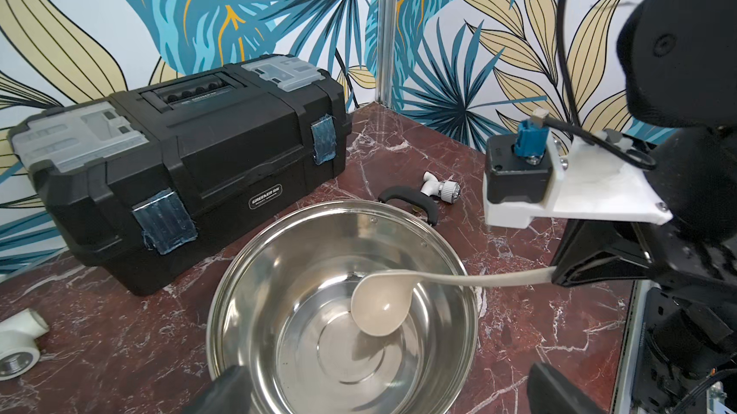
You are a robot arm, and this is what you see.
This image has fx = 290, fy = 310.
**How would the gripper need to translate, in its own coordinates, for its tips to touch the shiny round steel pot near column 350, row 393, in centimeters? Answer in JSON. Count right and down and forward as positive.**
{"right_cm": -4.5, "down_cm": 24.3, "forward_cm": 15.1}

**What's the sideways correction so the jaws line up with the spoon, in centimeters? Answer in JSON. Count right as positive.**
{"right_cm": -0.8}

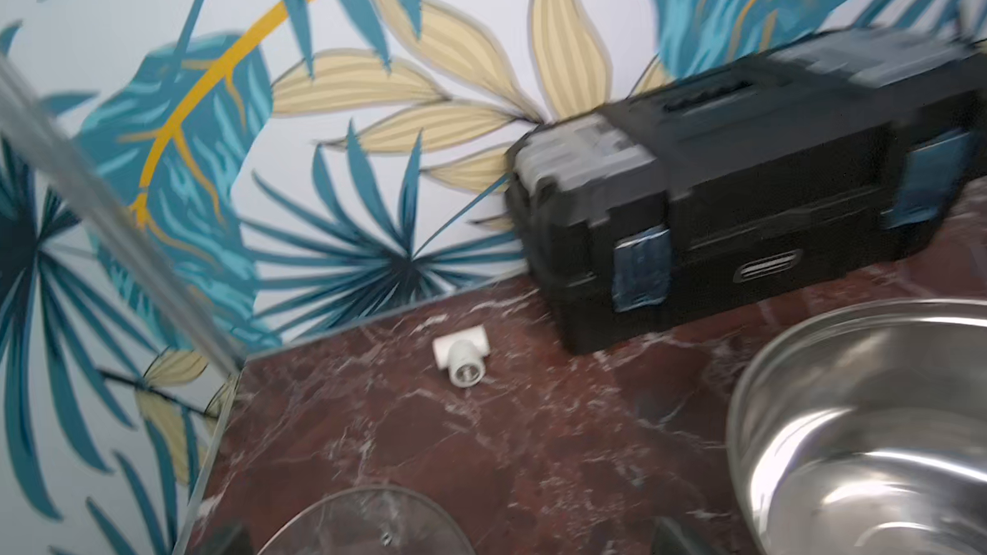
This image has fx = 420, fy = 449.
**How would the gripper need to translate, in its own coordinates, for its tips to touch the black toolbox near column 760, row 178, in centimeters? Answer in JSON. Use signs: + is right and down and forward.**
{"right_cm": 26.2, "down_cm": -1.4, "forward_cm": 29.6}

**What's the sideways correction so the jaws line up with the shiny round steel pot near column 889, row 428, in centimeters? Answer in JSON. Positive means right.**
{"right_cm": 32.1}

